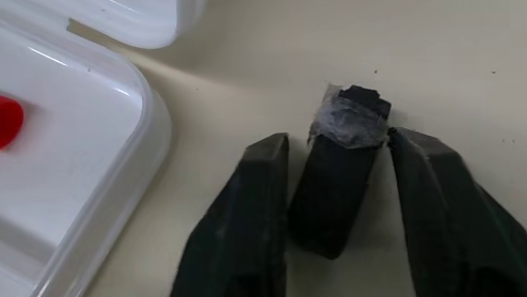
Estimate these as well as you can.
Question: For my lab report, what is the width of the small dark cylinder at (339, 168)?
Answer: approx. 1.5 cm

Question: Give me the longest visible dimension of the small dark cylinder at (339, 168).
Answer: approx. 4.1 cm

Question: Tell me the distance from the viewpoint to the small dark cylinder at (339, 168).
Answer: approx. 9.6 cm

